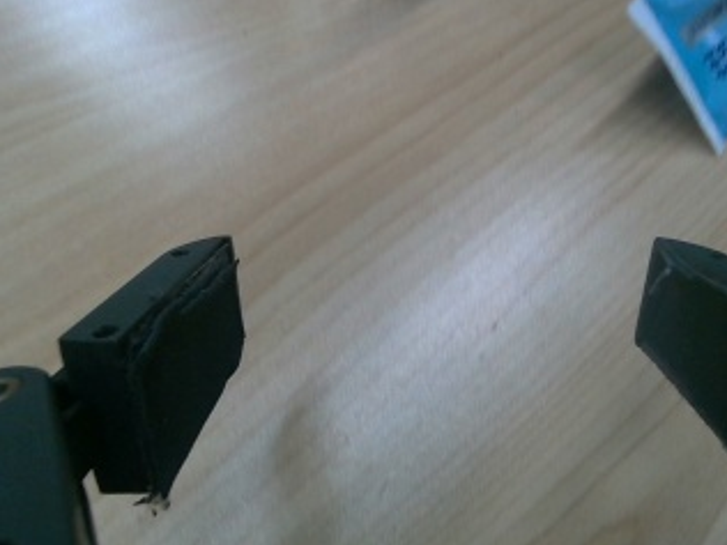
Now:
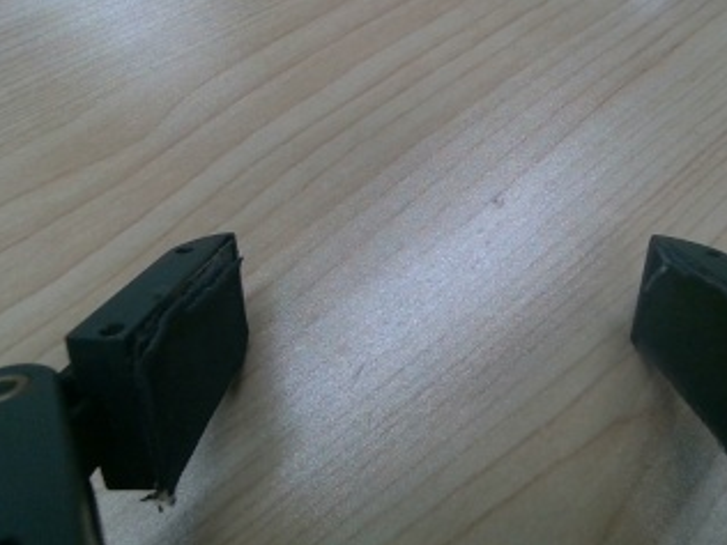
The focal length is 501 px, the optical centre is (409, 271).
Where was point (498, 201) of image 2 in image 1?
[496, 332]
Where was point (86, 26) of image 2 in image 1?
[143, 183]
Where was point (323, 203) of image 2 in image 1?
[347, 340]
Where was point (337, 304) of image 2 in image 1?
[363, 432]
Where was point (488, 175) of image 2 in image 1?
[487, 309]
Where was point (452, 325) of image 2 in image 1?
[461, 448]
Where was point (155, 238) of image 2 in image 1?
hidden
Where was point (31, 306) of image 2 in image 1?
hidden
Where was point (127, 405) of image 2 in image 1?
on the gripper
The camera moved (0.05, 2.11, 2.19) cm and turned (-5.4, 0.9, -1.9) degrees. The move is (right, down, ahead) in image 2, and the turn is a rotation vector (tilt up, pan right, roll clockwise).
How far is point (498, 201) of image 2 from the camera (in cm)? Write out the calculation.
In image 1: (496, 332)
Lens distortion: small
With the camera's turn undone = (496, 332) rotated by (5.4, -0.9, 1.9) degrees = (486, 287)
Shift in y = 287 - 201 = 86 px
Pixels from centre = 287 - 271 = 16 px
Depth = (focal length * move down - pixels from centre * move ahead) / shift = (501 * 2.11 - 16 * 2.19) / 86 = (1057.11 - 35.04) / 86 = 1022.07 / 86 = 11.9 cm
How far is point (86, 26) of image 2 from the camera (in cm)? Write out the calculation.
In image 1: (143, 183)
Lens distortion: small
With the camera's turn undone = (143, 183) rotated by (5.4, -0.9, 1.9) degrees = (131, 123)
Shift in y = 123 - 26 = 97 px
Pixels from centre = 123 - 271 = -148 px
Depth = (focal length * move down - pixels from centre * move ahead) / shift = (501 * 2.11 - (-148) * 2.19) / 97 = (1057.11 - (-324.12)) / 97 = 1381.23 / 97 = 14.2 cm
